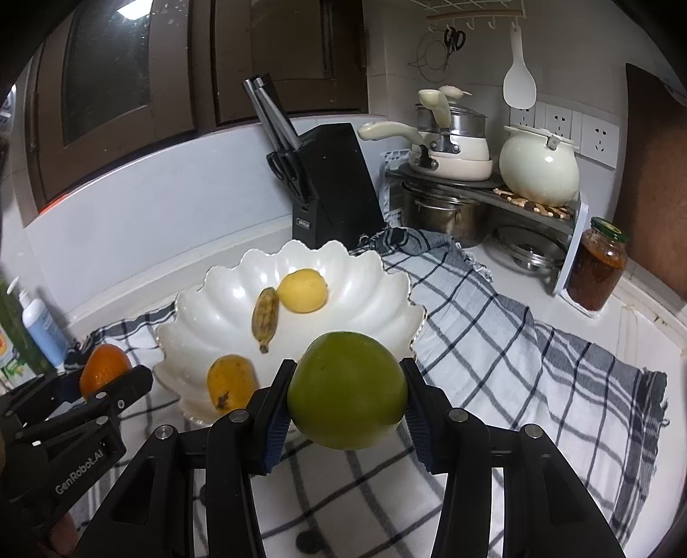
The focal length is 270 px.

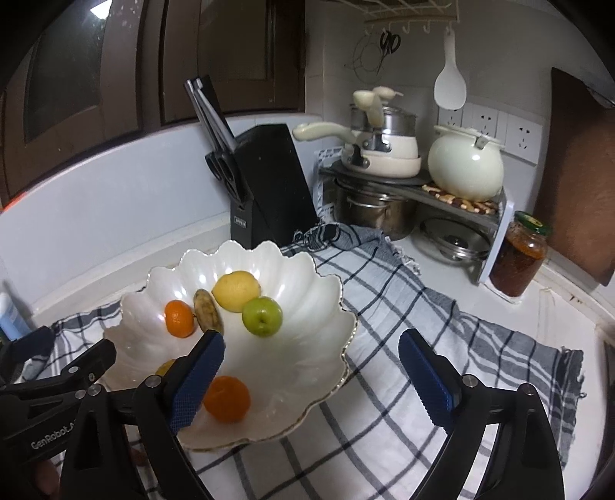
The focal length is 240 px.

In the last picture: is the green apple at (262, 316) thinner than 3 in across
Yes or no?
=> yes
